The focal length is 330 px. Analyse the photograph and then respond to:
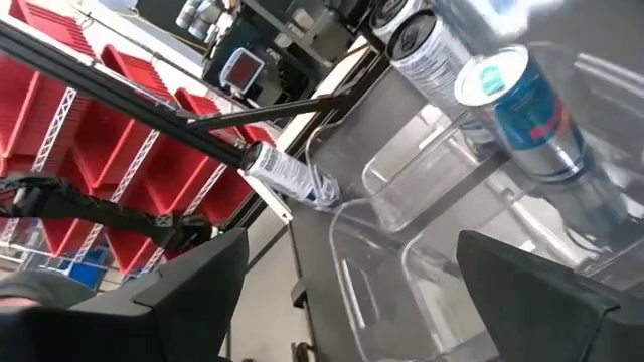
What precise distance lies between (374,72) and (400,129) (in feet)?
0.56

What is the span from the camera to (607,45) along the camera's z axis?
1.053 feet

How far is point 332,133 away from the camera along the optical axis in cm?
66.4

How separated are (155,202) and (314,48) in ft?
6.45

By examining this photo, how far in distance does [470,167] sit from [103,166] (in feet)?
7.39

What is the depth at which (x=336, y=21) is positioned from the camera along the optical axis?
529 mm

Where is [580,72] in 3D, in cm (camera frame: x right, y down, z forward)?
(26.4, -11.3, 33.1)

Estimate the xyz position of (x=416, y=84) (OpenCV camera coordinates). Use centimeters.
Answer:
(9.0, -9.5, 31.4)

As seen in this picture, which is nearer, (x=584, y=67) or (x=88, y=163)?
(x=584, y=67)

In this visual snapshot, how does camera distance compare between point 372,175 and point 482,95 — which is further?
point 372,175

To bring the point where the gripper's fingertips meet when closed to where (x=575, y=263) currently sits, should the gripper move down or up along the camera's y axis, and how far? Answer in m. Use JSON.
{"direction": "down", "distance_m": 0.048}

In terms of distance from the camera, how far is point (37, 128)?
1966 mm

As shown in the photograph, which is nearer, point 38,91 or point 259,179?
point 259,179

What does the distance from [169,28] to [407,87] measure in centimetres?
368.7

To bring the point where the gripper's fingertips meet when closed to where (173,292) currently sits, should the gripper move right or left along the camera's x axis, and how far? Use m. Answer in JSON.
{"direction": "left", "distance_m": 0.040}

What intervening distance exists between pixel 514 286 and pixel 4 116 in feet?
8.77

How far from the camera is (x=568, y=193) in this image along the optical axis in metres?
0.29

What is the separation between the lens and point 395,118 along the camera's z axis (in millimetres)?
527

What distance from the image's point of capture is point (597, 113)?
0.991ft

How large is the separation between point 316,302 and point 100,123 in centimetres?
219.5

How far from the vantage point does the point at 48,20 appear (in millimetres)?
1386

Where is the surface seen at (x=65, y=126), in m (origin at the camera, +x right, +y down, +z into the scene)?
(-1.610, -0.359, 2.021)

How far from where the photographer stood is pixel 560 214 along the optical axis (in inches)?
11.33

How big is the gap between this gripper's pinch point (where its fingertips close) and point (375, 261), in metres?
0.28

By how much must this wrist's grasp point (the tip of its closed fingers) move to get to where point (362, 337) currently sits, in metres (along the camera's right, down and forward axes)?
(0.024, 0.112, 0.166)

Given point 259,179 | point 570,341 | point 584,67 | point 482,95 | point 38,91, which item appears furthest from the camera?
point 38,91

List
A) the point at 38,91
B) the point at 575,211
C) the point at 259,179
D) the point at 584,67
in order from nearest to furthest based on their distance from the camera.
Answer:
1. the point at 575,211
2. the point at 584,67
3. the point at 259,179
4. the point at 38,91
